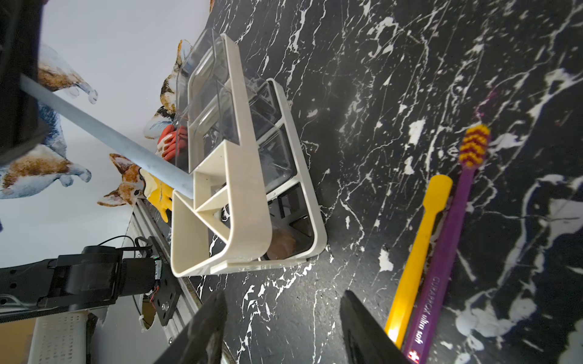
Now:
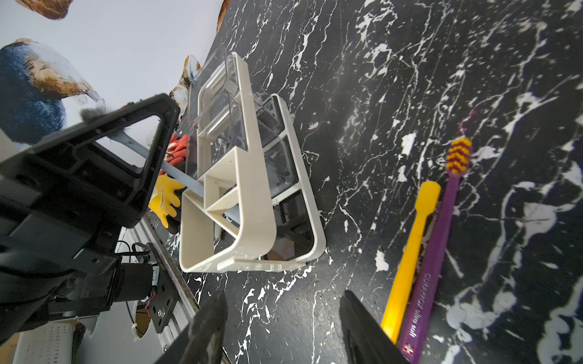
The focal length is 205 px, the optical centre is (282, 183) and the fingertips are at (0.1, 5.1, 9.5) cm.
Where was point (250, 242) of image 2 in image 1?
[242, 245]
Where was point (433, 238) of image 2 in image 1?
[443, 237]
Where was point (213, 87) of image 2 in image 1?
[203, 74]
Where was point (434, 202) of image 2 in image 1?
[445, 198]
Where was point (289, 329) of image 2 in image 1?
[289, 328]
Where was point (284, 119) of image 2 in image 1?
[281, 107]
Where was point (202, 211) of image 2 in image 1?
[192, 212]
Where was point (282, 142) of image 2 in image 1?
[279, 132]
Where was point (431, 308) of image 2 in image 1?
[439, 313]
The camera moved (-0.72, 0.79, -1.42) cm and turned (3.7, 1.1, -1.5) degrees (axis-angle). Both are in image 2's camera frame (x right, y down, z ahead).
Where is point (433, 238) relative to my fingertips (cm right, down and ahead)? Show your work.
In image 1: (443, 237)
Lens distortion: small
Corrected for the turn = (443, 237) rotated by (-3.7, -1.1, 1.5) degrees = (438, 255)
Disparity in y = 255 − 238 = 17 px
Pixels from centre = 255 − 183 = 72 px
Depth = (focal length × move down − pixels from centre × move ahead) ÷ disparity = (205 × 0.79 − 72 × (-1.42)) ÷ 17 = (161.95 − (-102.24)) ÷ 17 = 264.19 ÷ 17 = 15.5 cm
Right of the camera ≈ 11.5 cm
Down from the camera ≈ 3.9 cm
From the fingertips = (right, down, depth) − fingertips = (11.5, 3.9, 15.5) − (0.1, 5.1, 9.5) = (11.4, -1.2, 6.0) cm
Would the fingertips close on that exact spot? no
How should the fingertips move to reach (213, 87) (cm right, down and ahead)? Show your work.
In image 1: (203, 74)
Lens distortion: small
Corrected for the turn = (203, 74) rotated by (-3.7, -1.1, 1.5) degrees = (204, 88)
Disparity in x = 204 − 213 = -9 px, too small to triangulate
Depth ≈ 27.0 cm
Right of the camera ≈ -9.1 cm
Down from the camera ≈ -11.9 cm
From the fingertips = (right, down, depth) − fingertips = (-9.1, -11.9, 27.0) − (0.1, 5.1, 9.5) = (-9.2, -17.0, 17.5) cm
Would the fingertips close on that exact spot? no
